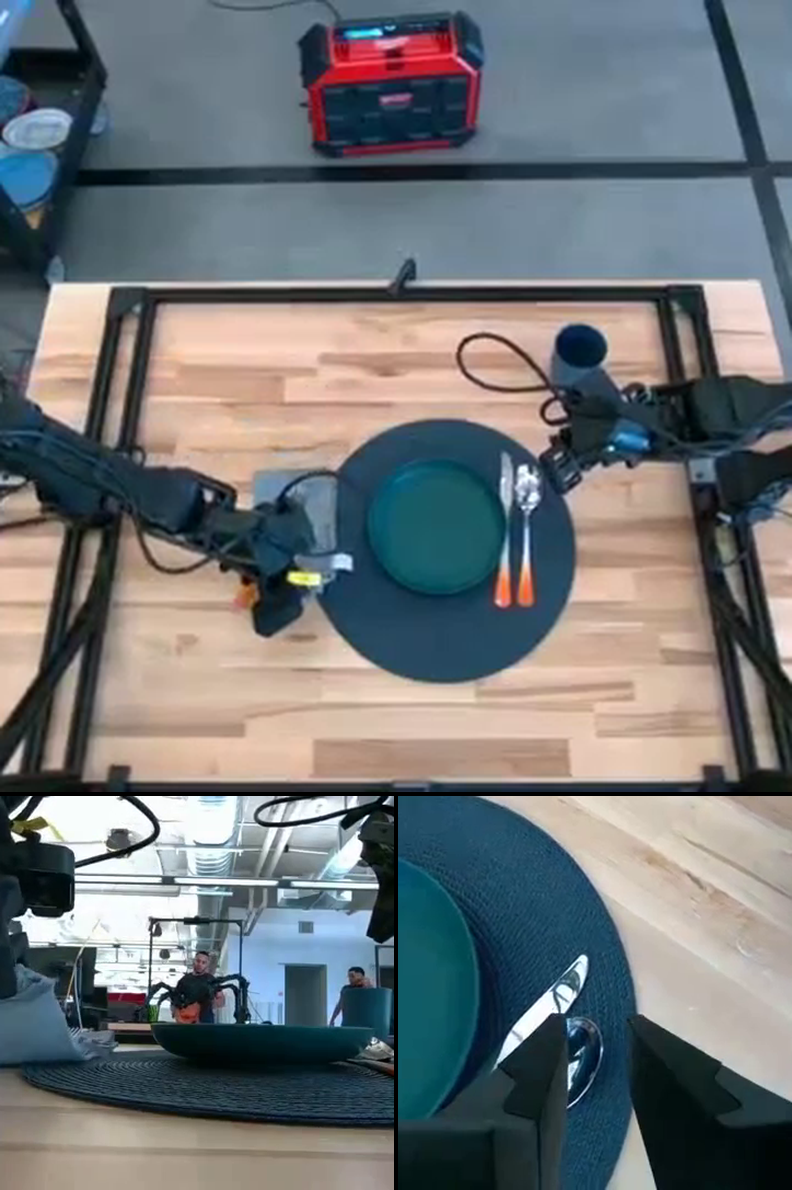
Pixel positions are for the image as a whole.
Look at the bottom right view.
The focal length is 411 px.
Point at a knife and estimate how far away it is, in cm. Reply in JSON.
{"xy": [543, 1003], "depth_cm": 26.0}
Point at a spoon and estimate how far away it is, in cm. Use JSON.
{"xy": [579, 1045], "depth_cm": 22.4}
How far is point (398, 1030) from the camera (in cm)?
27.2
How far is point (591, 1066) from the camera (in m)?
0.231
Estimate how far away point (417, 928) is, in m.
0.282
